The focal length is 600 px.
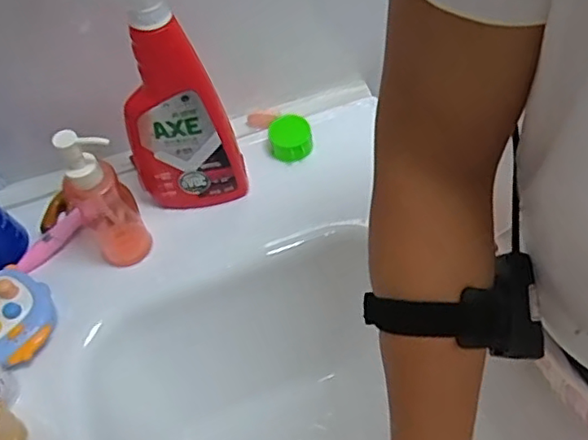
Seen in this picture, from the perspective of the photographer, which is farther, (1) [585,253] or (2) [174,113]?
(2) [174,113]

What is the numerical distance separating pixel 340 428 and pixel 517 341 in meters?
0.265

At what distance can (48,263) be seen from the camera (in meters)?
0.583

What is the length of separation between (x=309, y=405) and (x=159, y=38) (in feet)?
1.218

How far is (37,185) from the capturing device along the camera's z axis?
2.073 ft

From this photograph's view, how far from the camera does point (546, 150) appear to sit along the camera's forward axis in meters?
0.288

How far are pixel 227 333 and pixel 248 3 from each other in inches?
12.95

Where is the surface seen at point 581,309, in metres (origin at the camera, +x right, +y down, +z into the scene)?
(0.168, 0.052, 0.339)

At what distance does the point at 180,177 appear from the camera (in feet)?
1.894

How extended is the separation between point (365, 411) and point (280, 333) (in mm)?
116

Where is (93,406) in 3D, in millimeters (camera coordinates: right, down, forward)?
(-181, 169, 551)

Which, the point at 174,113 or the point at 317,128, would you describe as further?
the point at 317,128

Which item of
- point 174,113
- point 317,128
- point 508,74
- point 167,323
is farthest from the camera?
point 317,128

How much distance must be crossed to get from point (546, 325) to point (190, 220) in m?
0.373

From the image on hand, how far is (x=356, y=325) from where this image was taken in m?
0.604

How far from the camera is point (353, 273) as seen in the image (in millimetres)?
598

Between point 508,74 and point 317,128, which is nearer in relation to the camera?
point 508,74

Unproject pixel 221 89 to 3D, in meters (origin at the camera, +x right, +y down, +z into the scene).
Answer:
(-0.078, -0.143, 0.656)

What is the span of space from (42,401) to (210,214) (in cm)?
23.5

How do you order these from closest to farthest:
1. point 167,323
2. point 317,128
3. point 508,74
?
1. point 508,74
2. point 167,323
3. point 317,128

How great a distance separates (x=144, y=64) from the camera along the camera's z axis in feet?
1.556

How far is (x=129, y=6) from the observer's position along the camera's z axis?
432 millimetres

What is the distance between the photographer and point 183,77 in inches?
19.26
